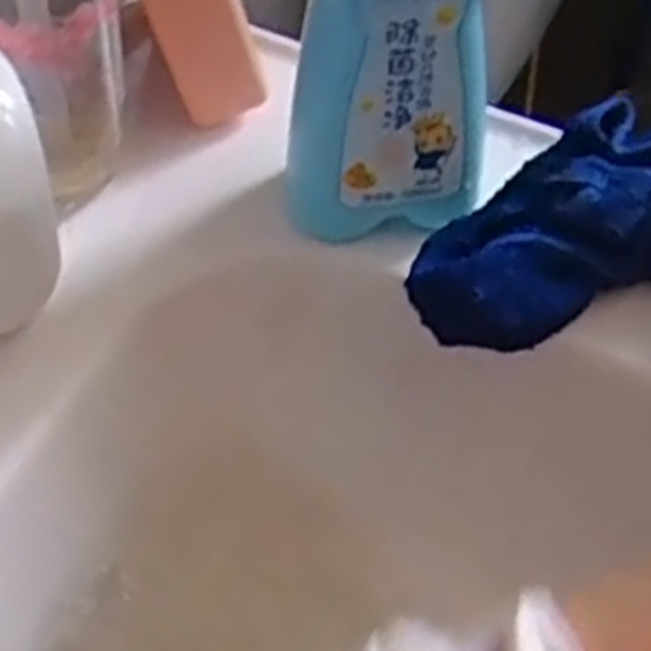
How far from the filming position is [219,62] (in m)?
0.504

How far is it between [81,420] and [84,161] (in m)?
0.116

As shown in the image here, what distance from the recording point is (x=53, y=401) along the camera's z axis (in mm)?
493

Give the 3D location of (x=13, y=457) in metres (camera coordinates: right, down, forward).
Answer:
(-0.135, 0.057, 0.489)

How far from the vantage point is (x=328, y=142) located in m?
0.465

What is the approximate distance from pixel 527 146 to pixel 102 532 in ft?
0.877

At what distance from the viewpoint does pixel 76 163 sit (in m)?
0.506

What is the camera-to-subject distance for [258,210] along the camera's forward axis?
1.603 feet

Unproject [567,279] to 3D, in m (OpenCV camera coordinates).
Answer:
(0.096, -0.019, 0.446)

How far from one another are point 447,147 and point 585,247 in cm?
6.9

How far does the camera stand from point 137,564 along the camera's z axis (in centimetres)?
50.0

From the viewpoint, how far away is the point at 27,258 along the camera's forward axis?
41.3 centimetres

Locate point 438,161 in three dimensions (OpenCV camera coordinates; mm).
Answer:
(47, -68, 463)

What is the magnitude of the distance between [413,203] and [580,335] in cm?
8.9

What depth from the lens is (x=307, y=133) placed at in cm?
47.4

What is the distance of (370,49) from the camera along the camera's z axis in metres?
0.417
